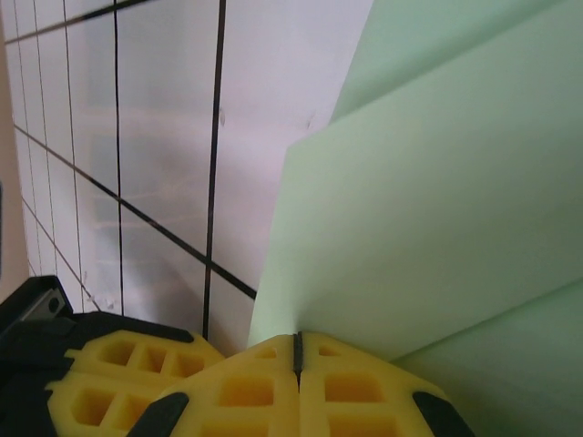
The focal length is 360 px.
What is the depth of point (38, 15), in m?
0.302
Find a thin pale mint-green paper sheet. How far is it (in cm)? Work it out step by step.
Pixel: (430, 211)
Endpoints: (377, 100), (492, 316)
Size in the image = √((492 − 377)² + (316 − 100)²) = 245 px
Actual size ≈ 4.7 cm
Depth = focal length × actual size / size in the image = 360 × 4.7 / 245 = 6.9 cm
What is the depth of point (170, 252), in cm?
16.6
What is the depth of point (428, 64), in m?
0.069
